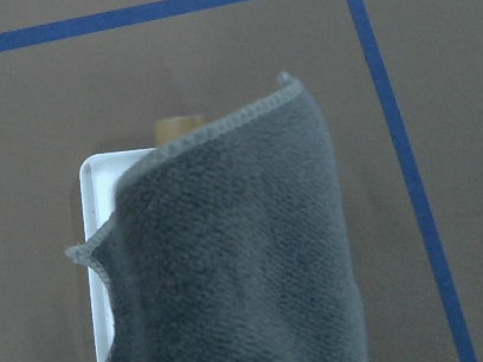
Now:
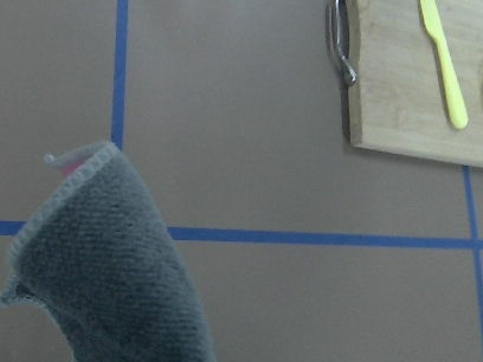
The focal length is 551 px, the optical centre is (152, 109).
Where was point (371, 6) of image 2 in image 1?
out of view
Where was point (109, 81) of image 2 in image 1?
out of view
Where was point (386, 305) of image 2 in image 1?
out of view
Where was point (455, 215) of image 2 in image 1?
out of view
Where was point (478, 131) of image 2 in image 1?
out of view
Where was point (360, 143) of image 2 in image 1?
out of view
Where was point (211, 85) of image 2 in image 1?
out of view
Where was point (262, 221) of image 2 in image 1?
out of view
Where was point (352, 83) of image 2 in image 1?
out of view
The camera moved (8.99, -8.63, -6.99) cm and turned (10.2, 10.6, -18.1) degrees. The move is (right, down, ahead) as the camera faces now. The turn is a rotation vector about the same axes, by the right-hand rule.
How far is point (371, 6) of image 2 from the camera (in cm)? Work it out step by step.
In image 1: out of view, so can't triangulate
Depth by eye ~ 56.8 cm
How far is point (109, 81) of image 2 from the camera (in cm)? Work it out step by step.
In image 1: out of view, so can't triangulate
Depth by eye ~ 44.9 cm
